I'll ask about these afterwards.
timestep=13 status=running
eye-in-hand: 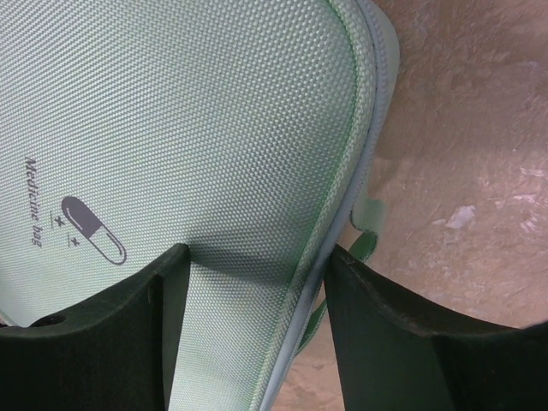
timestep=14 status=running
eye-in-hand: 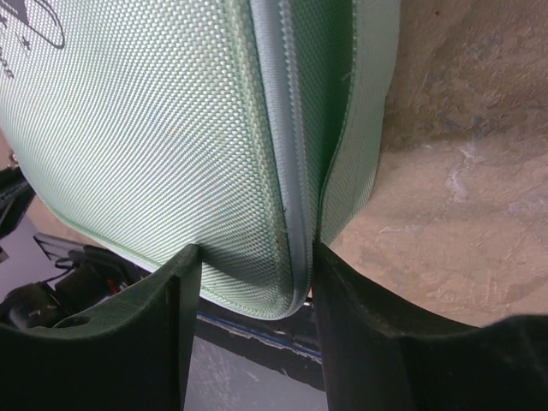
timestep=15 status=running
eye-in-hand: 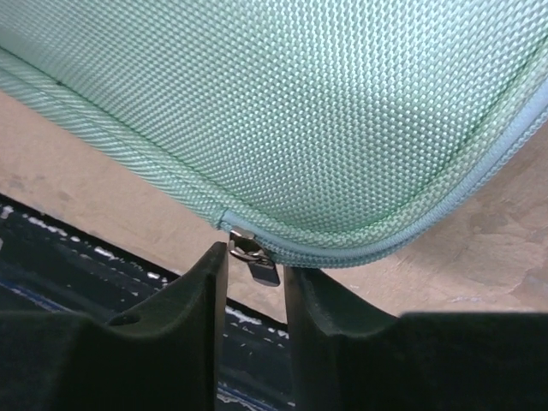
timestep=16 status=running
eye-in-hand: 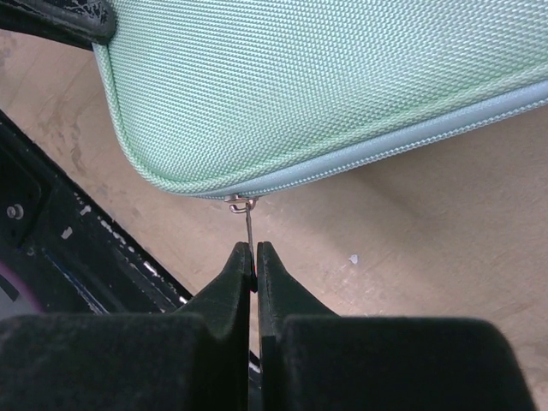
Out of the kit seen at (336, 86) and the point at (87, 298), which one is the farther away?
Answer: The point at (87, 298) is the farther one.
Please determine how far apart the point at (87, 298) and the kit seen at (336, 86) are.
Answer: Around 265 mm, point to point.
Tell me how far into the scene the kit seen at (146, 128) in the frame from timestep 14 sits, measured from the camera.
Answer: Approximately 115 mm.
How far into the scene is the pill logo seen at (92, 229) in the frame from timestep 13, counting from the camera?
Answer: About 163 mm.
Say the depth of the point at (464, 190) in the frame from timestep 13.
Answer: That's 190 mm.
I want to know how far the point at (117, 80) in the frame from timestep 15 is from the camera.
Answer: Close to 95 mm.
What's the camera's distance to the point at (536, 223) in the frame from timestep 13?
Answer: Maybe 184 mm.
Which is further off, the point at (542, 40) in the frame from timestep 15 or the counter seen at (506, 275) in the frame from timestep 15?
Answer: It would be the counter seen at (506, 275) in the frame from timestep 15.
